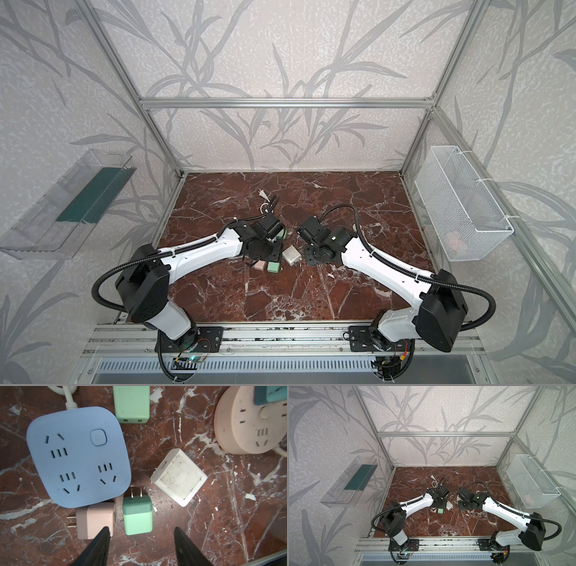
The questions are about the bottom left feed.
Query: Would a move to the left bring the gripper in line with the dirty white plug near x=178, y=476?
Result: No.
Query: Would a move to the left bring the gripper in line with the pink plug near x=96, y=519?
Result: Yes.
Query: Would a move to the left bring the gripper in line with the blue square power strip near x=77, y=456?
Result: Yes.
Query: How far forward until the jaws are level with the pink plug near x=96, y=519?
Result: 3cm.
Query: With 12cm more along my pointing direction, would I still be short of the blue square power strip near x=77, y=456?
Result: No.
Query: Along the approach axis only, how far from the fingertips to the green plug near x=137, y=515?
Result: 4cm.
